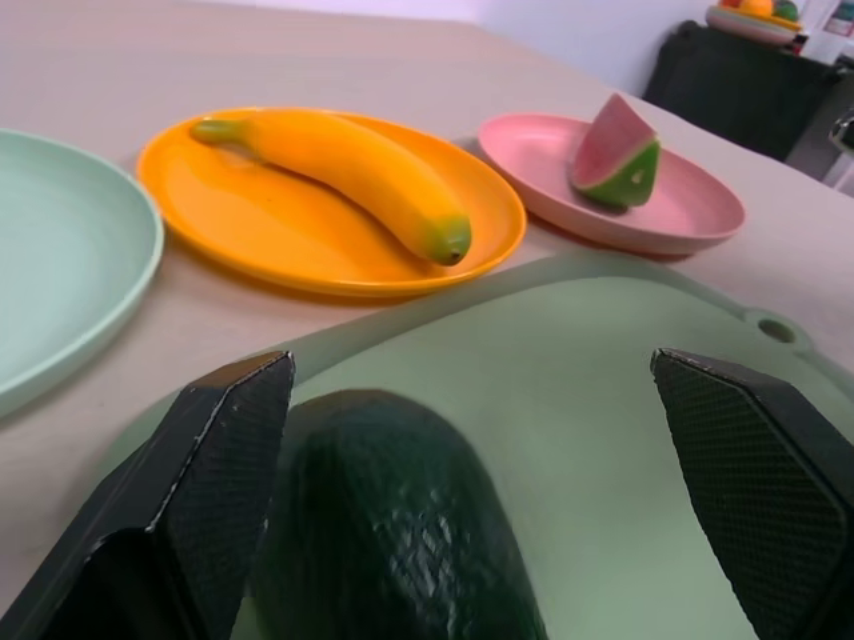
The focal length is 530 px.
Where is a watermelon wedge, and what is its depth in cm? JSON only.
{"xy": [615, 166], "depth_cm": 33.9}
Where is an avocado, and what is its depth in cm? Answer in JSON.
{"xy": [390, 546], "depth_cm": 9.4}
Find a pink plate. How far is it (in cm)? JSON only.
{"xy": [691, 214], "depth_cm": 38.9}
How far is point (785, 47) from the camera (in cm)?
109.0
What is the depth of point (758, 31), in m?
1.106
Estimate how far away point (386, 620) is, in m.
0.086
